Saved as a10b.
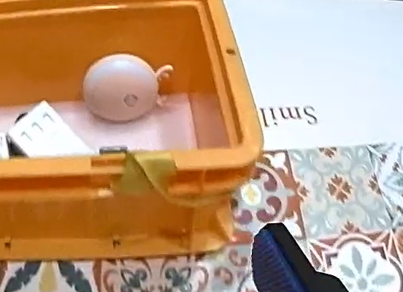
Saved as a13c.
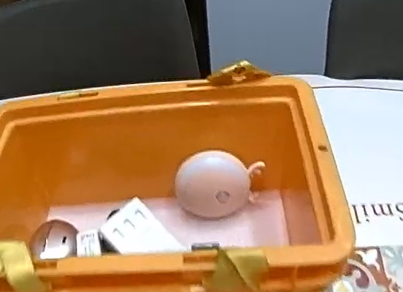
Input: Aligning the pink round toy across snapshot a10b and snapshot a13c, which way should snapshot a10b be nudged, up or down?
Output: Down
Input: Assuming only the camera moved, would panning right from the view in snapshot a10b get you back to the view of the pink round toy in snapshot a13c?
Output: No
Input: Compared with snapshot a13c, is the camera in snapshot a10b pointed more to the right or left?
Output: Right
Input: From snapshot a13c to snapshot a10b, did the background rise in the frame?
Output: Yes
